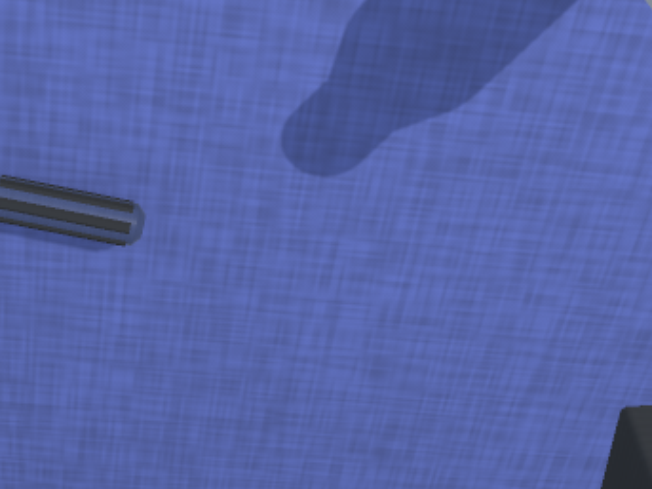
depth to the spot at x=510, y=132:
43.5 centimeters.
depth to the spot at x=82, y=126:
41.9 centimeters.
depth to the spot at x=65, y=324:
47.3 centimeters.
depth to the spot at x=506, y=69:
42.0 centimeters.
